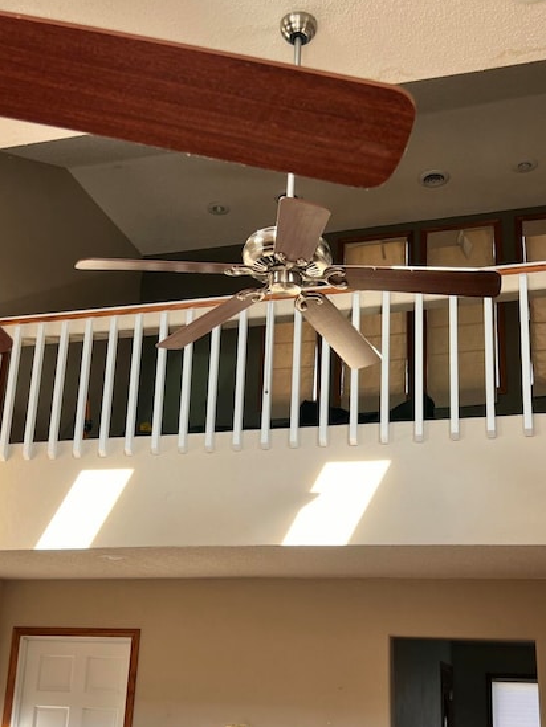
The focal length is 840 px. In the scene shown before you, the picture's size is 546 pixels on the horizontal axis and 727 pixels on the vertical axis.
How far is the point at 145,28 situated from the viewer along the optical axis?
2.67 metres

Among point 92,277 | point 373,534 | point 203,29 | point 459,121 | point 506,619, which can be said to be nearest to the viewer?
point 203,29

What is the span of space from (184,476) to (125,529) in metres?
0.40

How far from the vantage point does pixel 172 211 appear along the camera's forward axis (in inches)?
288

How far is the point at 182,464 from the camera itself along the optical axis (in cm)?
417

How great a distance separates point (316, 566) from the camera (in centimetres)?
458

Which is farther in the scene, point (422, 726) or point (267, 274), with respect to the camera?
point (422, 726)

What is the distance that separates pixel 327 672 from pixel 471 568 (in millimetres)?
1263

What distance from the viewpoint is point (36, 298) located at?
636 centimetres

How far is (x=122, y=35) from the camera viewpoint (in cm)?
101

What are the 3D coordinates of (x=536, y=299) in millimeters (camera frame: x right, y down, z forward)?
(1536, -365, 4962)

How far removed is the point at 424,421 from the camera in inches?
152

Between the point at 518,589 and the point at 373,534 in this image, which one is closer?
the point at 373,534

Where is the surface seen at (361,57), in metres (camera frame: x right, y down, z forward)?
(0.28, -0.97, 2.78)

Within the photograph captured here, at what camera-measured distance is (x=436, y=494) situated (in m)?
3.74

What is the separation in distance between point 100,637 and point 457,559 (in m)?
2.68

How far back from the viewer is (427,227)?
6.97 metres

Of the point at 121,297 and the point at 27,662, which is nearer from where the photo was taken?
the point at 27,662

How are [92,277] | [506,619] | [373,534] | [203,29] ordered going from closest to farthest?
[203,29]
[373,534]
[506,619]
[92,277]

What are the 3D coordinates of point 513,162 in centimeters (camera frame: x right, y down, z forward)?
(179, -149, 642)

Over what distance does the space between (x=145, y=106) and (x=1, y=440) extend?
12.0 ft

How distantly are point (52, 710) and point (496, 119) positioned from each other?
16.7 ft

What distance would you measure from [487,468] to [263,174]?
12.2 feet
